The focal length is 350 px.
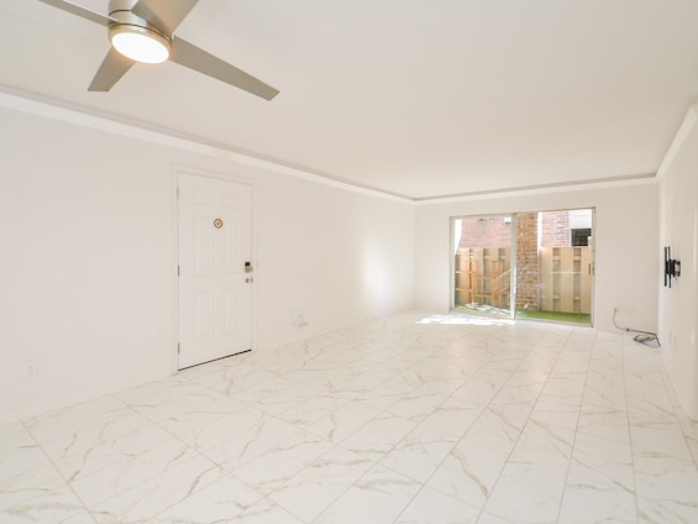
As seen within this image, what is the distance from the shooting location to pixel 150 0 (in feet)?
4.19

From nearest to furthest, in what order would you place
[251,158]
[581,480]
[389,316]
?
[581,480]
[251,158]
[389,316]

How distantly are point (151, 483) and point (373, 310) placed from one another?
470cm

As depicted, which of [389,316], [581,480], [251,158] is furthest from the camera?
[389,316]

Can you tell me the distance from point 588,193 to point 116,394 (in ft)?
21.6

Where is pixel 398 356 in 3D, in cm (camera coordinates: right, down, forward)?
(57, 109, 412)

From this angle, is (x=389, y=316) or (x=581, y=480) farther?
(x=389, y=316)

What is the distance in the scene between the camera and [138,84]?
2.42 metres

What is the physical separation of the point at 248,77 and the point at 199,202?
2.23 m

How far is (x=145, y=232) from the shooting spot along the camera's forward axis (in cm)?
322

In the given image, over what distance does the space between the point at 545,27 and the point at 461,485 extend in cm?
241

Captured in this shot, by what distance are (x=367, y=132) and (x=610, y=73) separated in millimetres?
1843

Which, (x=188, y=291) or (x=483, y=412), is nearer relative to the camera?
(x=483, y=412)

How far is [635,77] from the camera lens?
235 cm

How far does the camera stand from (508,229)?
22.1 ft

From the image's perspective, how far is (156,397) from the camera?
9.60 feet

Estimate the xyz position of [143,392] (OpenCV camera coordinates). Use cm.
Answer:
(-177, 113, 302)

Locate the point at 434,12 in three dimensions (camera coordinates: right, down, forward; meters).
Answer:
(0.41, -1.20, 1.72)

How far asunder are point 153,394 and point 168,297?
0.90 m

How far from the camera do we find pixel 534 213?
21.0 ft

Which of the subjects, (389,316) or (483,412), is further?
(389,316)

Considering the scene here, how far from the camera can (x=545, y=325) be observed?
5.82 m

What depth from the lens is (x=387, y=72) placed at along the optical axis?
2268 mm
